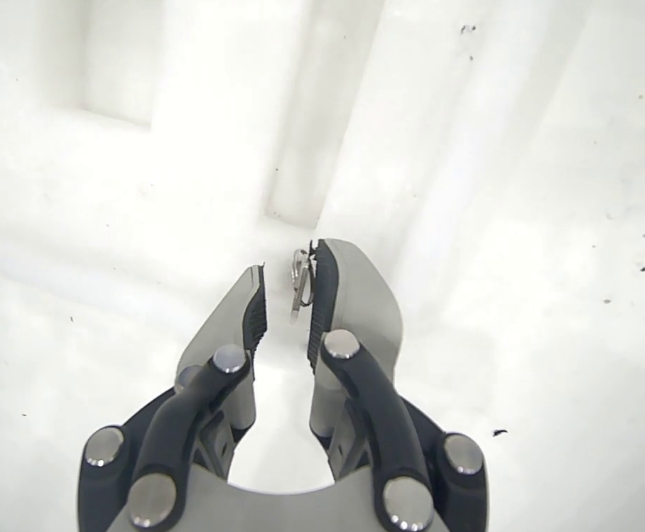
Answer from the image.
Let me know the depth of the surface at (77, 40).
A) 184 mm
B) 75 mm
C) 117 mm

C) 117 mm

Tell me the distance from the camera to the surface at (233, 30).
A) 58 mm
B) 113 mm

B) 113 mm

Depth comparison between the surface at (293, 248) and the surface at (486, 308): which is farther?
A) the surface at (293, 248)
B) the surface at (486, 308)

B) the surface at (486, 308)

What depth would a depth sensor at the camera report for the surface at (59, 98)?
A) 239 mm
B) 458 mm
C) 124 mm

C) 124 mm

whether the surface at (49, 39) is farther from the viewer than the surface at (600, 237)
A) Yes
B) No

B) No

